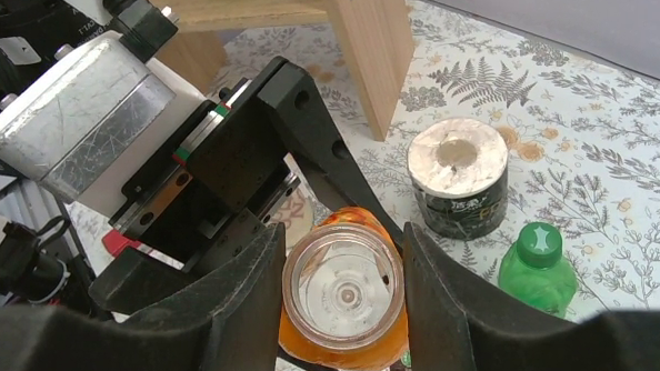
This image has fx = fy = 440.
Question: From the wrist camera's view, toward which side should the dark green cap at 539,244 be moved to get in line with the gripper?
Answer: Left.

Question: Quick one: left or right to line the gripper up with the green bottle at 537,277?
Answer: Right.

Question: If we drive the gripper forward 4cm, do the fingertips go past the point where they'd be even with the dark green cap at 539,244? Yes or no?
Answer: No.

